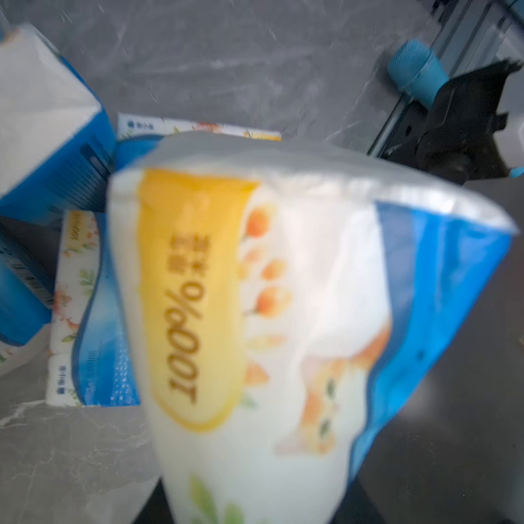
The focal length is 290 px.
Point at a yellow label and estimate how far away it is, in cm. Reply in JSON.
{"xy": [77, 221], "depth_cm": 21.6}
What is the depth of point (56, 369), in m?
0.208
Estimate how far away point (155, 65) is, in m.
0.323
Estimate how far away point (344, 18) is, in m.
0.385
